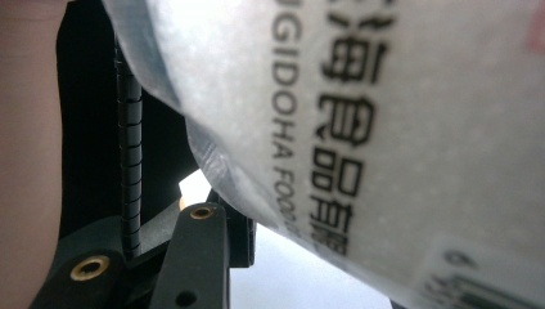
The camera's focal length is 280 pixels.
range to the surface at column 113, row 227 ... 261 millimetres
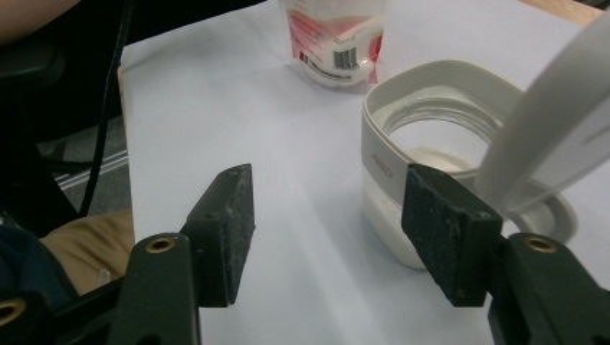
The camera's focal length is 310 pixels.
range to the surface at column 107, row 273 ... 281 millimetres
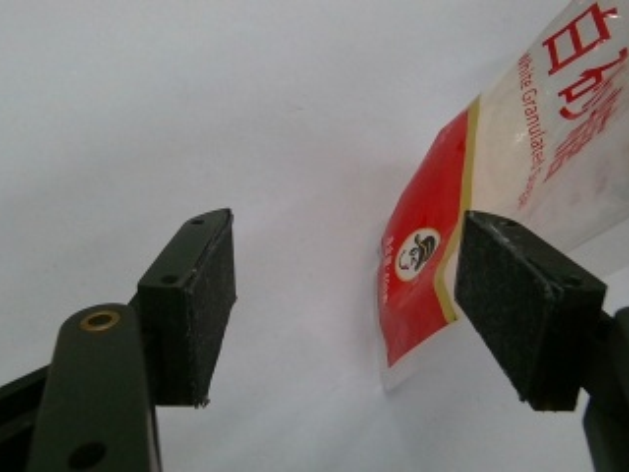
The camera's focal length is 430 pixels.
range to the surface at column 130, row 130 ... 203 millimetres
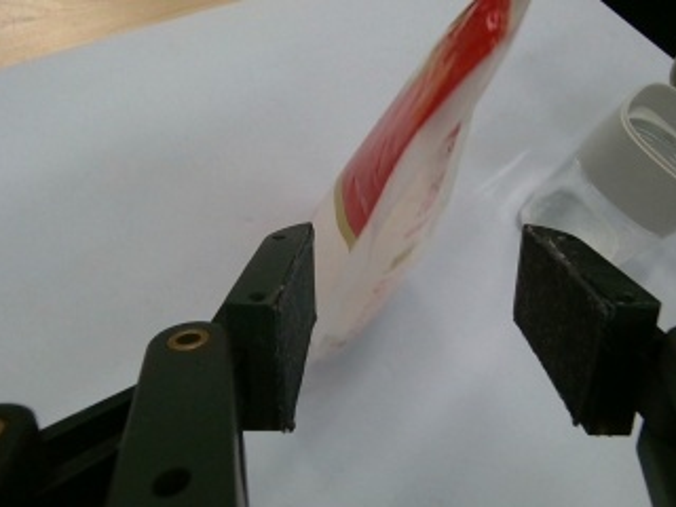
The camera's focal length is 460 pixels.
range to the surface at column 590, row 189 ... 252 millimetres
